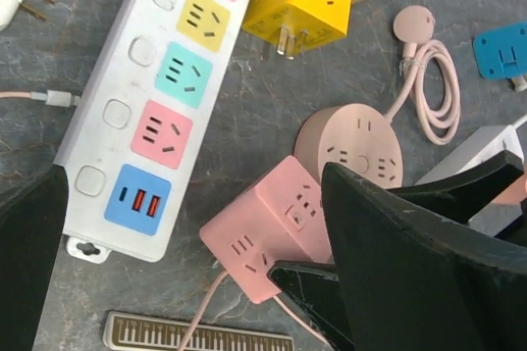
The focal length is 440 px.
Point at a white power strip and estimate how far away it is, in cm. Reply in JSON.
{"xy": [126, 155], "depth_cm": 25.7}
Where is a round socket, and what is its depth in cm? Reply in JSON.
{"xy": [346, 136], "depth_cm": 35.0}
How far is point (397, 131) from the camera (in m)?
0.427
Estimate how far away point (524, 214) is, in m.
0.222
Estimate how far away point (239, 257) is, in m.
0.264
